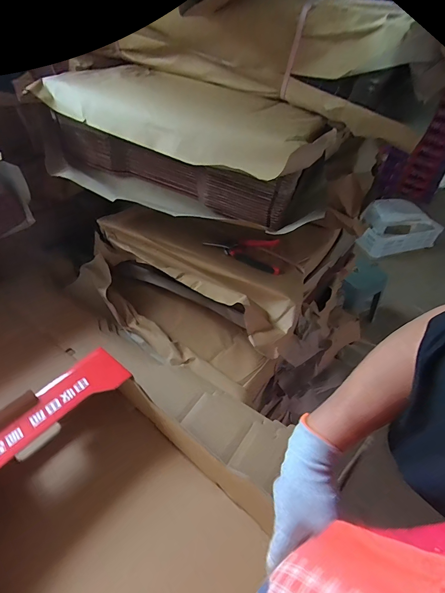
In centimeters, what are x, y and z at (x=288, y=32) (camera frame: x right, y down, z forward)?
(10.5, -41.8, 51.2)

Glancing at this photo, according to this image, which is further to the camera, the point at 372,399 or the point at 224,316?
the point at 224,316

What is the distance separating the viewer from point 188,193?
2.060 feet

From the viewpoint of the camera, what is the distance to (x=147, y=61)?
0.691 metres

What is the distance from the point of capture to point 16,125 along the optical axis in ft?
2.934

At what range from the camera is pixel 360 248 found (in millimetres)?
2516

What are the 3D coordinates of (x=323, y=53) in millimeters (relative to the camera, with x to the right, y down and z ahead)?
(159, -381, 508)

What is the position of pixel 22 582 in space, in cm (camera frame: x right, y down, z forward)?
(-25.1, 35.9, 40.6)

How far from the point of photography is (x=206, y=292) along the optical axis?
24.62 inches

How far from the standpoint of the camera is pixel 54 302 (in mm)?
776

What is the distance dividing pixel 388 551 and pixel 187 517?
0.370m

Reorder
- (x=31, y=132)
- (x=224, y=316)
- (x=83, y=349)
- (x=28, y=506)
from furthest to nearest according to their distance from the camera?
(x=31, y=132)
(x=224, y=316)
(x=83, y=349)
(x=28, y=506)

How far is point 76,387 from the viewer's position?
48.4 cm

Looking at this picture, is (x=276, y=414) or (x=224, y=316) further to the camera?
(x=276, y=414)

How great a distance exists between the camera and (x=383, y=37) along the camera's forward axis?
17.11 inches

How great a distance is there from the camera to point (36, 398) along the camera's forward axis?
1.533 feet

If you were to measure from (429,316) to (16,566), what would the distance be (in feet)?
1.906

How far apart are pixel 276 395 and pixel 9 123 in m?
1.133

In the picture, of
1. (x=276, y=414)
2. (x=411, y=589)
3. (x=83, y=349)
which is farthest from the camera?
(x=276, y=414)

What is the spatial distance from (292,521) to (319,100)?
0.596m

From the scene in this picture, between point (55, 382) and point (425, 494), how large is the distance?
1.563 feet

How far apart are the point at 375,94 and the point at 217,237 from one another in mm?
376

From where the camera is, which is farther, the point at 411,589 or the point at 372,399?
the point at 372,399
